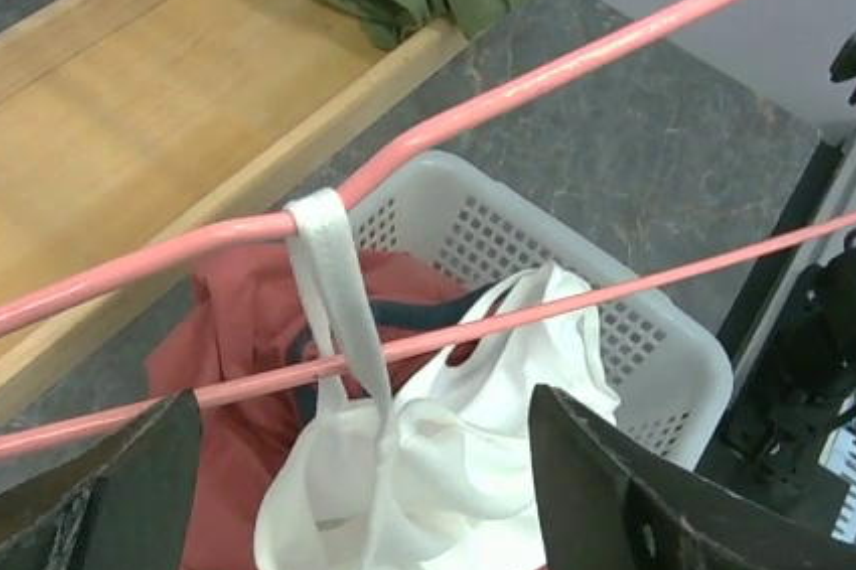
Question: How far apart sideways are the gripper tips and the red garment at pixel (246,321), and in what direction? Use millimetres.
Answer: 66 to the left

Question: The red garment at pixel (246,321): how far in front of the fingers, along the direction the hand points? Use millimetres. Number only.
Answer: 189

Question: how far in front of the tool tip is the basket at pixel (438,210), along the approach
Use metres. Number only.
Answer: 0.333

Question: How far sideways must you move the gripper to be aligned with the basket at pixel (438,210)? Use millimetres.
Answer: 49 to the right

